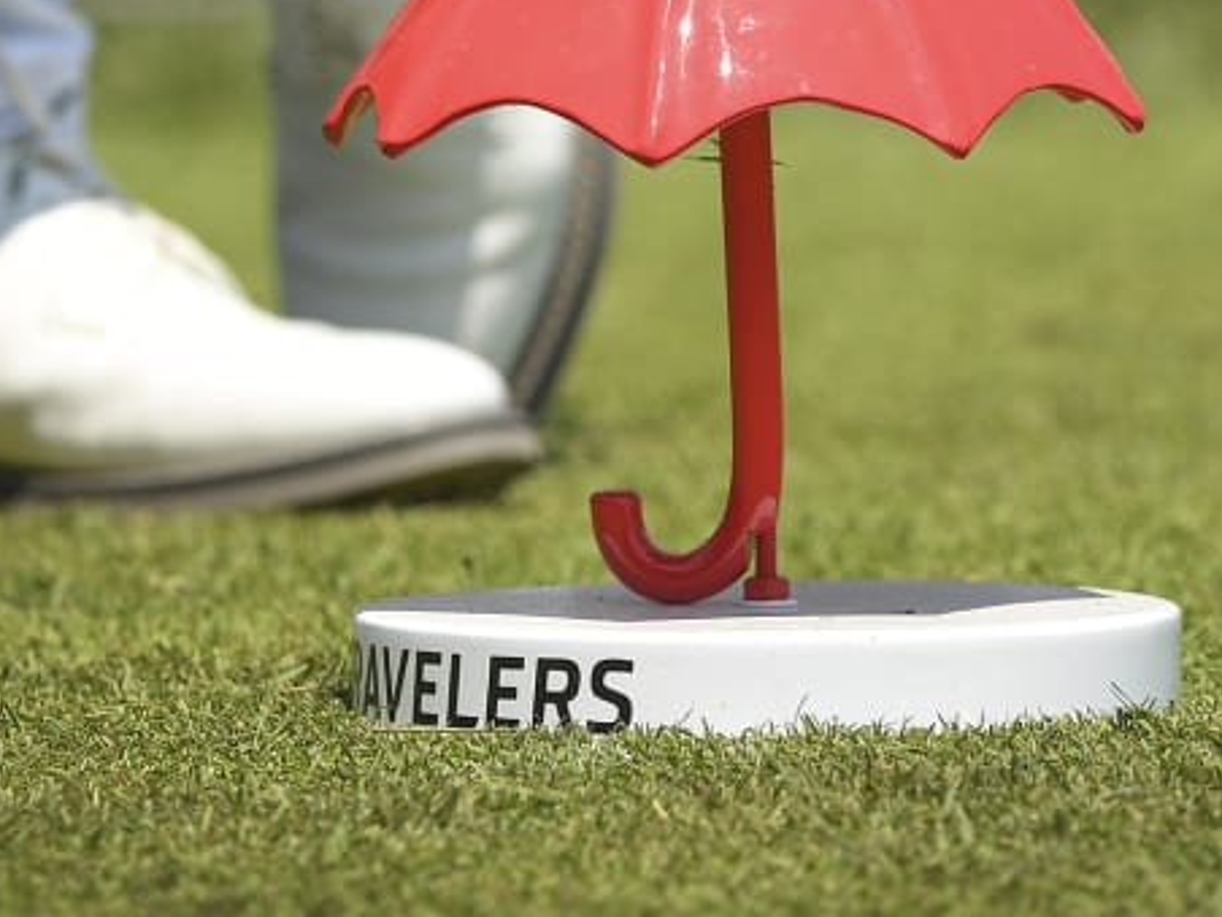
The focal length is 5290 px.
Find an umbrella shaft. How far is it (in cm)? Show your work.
Position in the image: (755, 323)
Endpoints: (744, 117), (761, 572)
Size in the image = sqrt((761 - 744)^2 + (572 - 117)^2) = 455 px
Physical size ≈ 12.6 cm
Depth = focal length * physical size / size in the image = 5290 * 12.6 / 455 = 146.5 cm
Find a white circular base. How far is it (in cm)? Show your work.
Position in the image: (761, 661)
Endpoints: (355, 661), (1174, 653)
Size in the image = sqrt((1174 - 355)^2 + (661 - 653)^2) = 819 px
Physical size ≈ 21.6 cm
Depth = focal length * physical size / size in the image = 5290 * 21.6 / 819 = 139.5 cm
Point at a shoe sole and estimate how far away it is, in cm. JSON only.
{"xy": [155, 490], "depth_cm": 192.6}
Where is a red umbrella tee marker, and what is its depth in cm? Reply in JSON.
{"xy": [720, 60], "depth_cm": 140.0}
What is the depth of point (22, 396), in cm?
194.3
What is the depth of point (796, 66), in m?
1.395
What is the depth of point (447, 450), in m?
1.901
